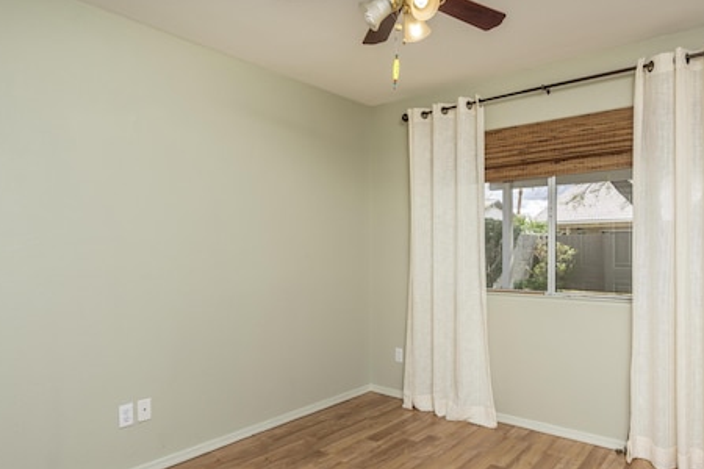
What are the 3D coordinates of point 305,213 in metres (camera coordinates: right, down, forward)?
(-0.33, -0.15, 3.69)

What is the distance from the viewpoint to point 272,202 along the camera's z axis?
11.4ft

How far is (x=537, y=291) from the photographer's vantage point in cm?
324

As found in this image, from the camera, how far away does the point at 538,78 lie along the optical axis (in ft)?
10.5

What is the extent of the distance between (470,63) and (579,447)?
2.59 m

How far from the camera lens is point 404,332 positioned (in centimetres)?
397

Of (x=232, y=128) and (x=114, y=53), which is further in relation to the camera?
(x=232, y=128)

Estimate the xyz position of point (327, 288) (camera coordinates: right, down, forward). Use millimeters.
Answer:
(-178, 432, 3835)

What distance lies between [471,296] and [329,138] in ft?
5.48

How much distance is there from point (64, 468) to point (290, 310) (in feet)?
5.09

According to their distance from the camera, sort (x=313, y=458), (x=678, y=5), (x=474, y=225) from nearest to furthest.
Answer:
(x=678, y=5), (x=313, y=458), (x=474, y=225)

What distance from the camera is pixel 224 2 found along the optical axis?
101 inches

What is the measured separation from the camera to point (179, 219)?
296 cm

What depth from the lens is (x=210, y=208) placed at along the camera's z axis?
3107 mm

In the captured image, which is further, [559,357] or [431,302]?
[431,302]

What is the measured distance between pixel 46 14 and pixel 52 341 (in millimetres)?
1560

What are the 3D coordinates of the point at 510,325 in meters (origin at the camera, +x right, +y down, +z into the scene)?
(1.13, 0.65, 3.30)

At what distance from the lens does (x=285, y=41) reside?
2.97 metres

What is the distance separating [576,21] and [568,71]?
0.55 meters

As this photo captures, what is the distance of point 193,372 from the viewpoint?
2995 millimetres

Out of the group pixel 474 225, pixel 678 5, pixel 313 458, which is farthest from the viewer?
pixel 474 225

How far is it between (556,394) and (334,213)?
212 centimetres

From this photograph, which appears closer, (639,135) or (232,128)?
(639,135)
